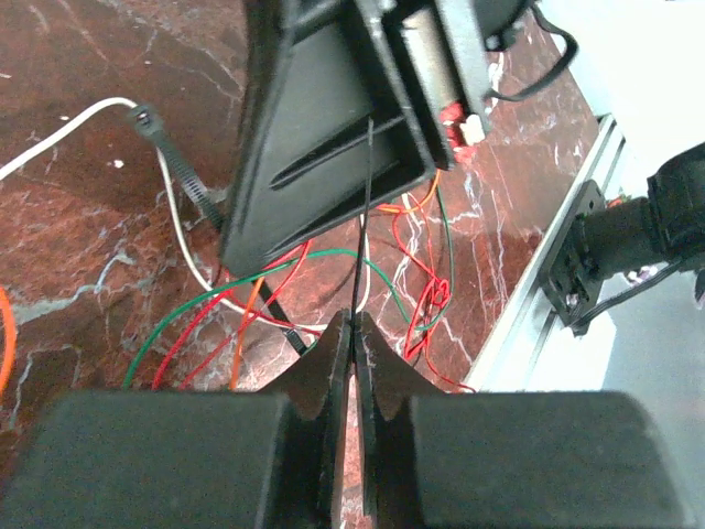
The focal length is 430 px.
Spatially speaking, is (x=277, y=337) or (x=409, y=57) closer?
(x=409, y=57)

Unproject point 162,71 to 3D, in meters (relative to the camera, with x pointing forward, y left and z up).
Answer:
(0.199, 0.089, 0.091)

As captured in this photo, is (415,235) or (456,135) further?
(415,235)

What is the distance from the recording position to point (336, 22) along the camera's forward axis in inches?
4.92

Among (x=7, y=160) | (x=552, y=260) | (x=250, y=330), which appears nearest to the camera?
(x=7, y=160)

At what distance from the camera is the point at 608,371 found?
0.390 meters

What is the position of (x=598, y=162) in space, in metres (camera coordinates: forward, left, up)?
(0.519, -0.297, 0.125)

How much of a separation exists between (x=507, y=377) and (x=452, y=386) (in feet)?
0.191

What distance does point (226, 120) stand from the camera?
0.700ft

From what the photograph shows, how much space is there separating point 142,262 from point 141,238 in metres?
0.010

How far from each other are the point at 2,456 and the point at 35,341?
0.036m

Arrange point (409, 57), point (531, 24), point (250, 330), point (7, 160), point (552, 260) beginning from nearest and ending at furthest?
point (409, 57)
point (7, 160)
point (250, 330)
point (552, 260)
point (531, 24)

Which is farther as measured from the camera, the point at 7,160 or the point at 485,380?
the point at 485,380

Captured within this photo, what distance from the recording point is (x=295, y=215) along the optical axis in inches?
5.82

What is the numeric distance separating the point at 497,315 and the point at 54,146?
277 mm

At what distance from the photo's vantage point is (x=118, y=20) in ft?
0.629

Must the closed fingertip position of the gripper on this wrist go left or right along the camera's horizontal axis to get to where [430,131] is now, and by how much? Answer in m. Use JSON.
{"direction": "right", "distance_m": 0.031}

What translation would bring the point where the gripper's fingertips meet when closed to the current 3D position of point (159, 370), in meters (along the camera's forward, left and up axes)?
(0.016, 0.069, -0.022)

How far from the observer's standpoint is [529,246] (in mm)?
366

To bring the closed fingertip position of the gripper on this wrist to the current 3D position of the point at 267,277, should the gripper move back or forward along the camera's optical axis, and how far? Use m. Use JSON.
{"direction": "forward", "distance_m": 0.054}

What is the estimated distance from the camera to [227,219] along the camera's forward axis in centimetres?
14.3

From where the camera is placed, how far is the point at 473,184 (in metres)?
0.337

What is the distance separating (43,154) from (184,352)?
91 millimetres

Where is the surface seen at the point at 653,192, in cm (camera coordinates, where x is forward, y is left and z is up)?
(35.7, -25.1, 6.2)

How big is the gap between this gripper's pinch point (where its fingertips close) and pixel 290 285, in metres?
0.067

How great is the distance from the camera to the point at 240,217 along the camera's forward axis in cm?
14.1

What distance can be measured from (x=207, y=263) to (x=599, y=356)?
36.0 cm
